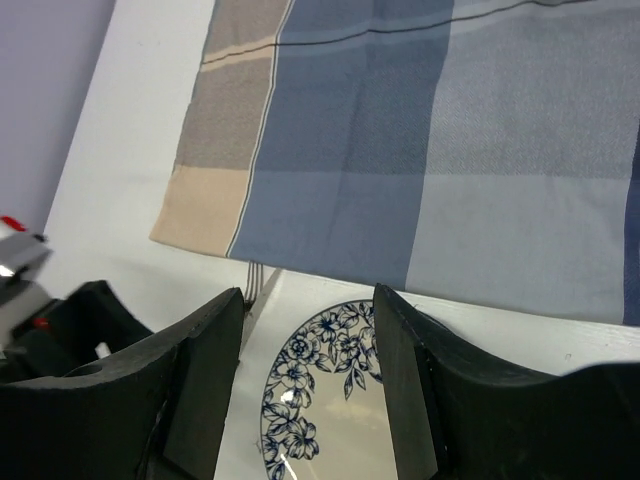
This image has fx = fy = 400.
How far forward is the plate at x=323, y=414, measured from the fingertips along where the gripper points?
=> approximately 3 centimeters
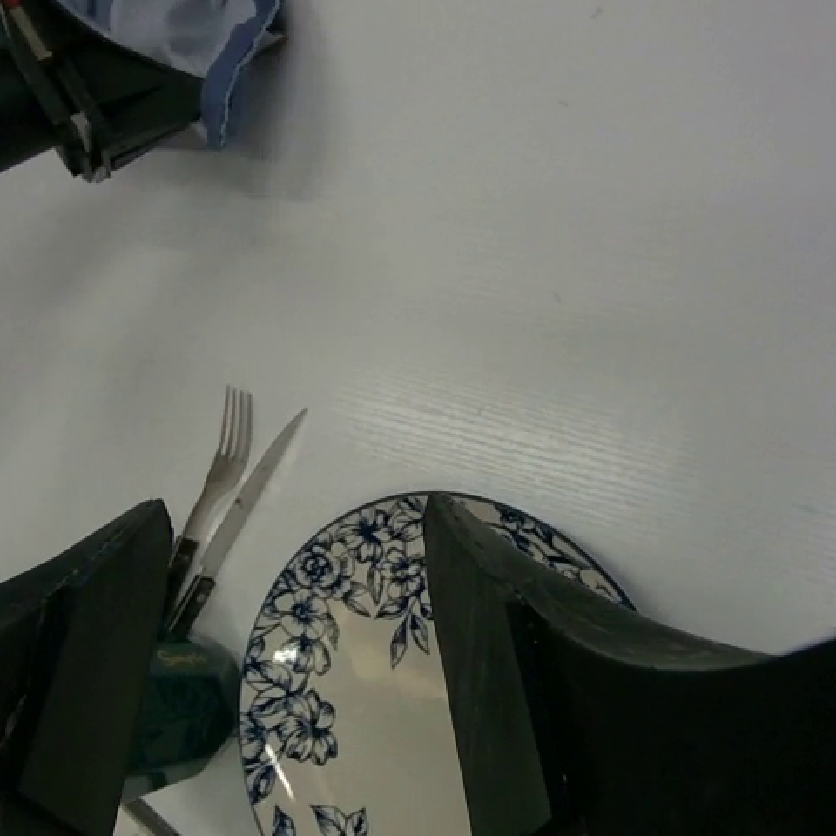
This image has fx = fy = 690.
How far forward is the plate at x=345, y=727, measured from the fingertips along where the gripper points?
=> approximately 2 centimeters
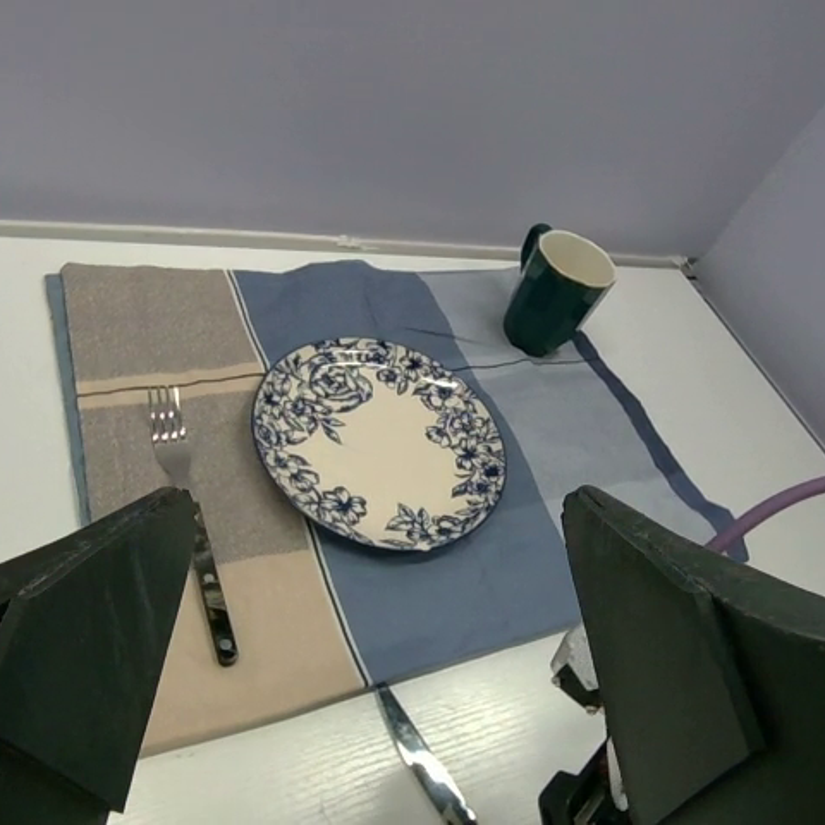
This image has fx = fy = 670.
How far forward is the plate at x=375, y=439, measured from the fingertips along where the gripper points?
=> approximately 26 centimeters
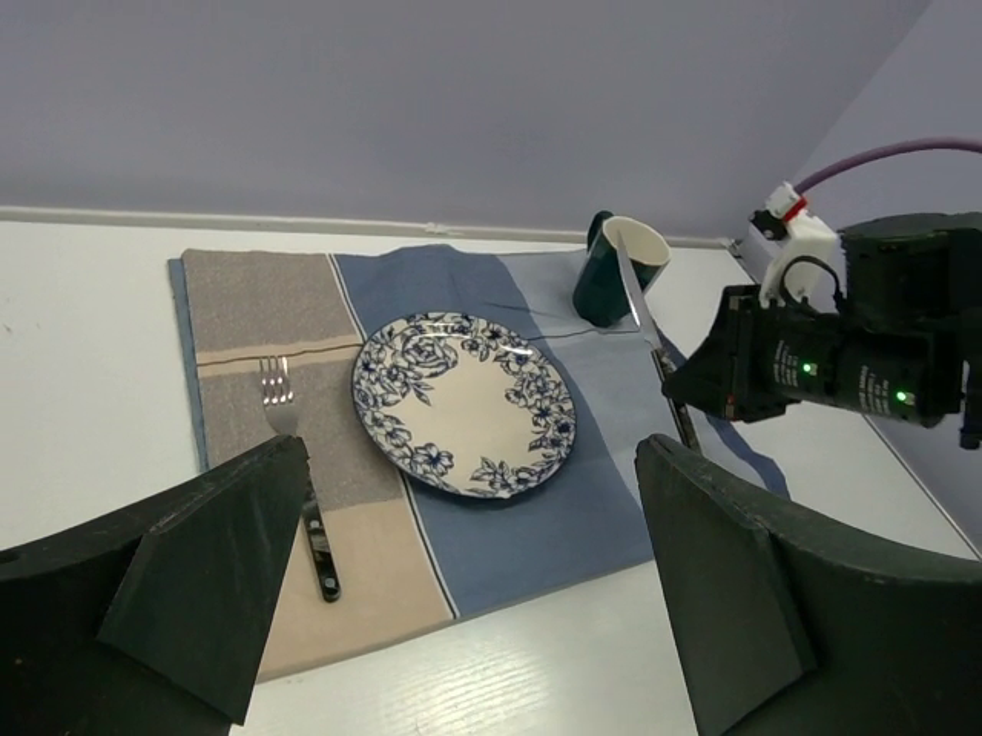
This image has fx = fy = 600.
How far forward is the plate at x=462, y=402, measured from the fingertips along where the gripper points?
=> approximately 26 centimeters
